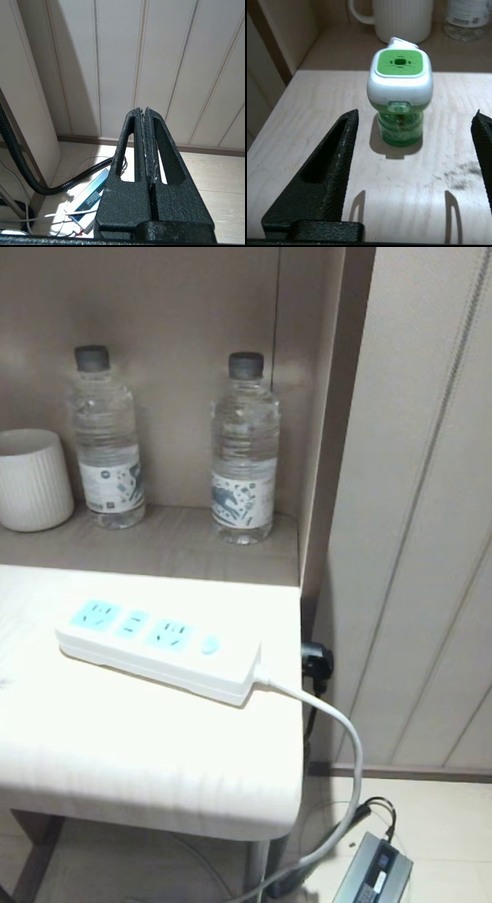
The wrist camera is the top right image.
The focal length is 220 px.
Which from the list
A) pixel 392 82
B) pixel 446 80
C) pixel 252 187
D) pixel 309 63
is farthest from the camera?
pixel 309 63

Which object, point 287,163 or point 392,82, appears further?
point 287,163

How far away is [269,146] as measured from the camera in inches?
9.20

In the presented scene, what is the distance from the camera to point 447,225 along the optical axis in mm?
165

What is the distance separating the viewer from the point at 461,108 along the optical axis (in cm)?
23.7

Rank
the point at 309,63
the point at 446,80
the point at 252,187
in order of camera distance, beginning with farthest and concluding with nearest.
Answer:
the point at 309,63 → the point at 446,80 → the point at 252,187

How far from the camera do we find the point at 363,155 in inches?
8.47

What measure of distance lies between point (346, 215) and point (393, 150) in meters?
0.07

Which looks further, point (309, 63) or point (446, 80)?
point (309, 63)

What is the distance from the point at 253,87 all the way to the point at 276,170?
44.3 centimetres

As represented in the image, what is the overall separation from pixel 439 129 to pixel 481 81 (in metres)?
0.10

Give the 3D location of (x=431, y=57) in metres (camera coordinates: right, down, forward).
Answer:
(0.089, -0.094, 0.312)

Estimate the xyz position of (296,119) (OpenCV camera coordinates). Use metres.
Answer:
(-0.079, -0.003, 0.255)

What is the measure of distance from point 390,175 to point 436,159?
4.6 cm

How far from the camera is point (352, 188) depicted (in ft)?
0.64

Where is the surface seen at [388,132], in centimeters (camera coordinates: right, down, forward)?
(1.8, 0.9, 20.6)

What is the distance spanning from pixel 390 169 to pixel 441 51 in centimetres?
21.1

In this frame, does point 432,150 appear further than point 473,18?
No

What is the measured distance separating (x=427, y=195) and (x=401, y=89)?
0.09m

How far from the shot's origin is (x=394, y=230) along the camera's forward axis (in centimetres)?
17.2

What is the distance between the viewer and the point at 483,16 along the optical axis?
300mm

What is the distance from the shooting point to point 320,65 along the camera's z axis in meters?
0.32

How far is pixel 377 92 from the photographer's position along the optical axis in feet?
0.53
